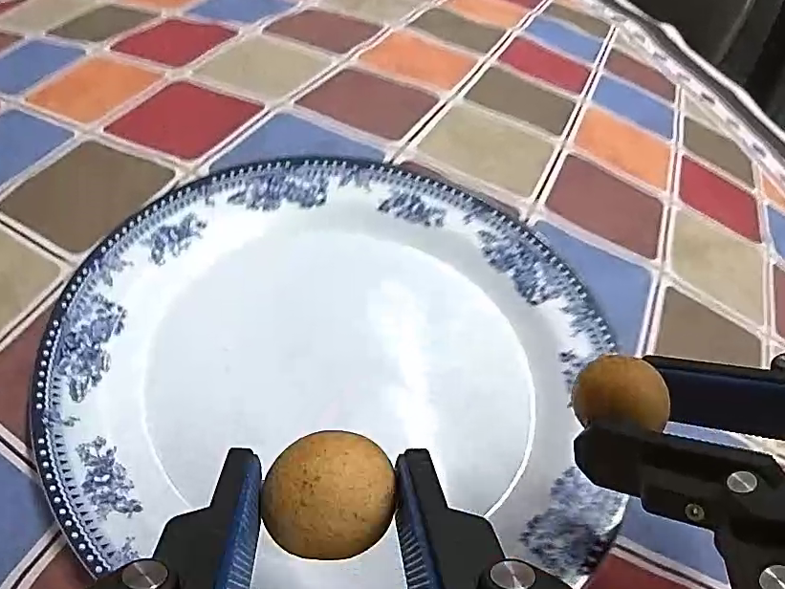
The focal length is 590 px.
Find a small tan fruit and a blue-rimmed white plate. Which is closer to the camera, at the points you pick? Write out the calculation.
Small tan fruit: at (331, 493), depth: about 10.5 cm
Blue-rimmed white plate: at (272, 303), depth: about 22.4 cm
Compare the depths: 10.5 < 22.4
Answer: small tan fruit
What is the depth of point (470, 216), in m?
0.25
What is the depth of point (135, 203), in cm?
25.9
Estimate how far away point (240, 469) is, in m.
0.11
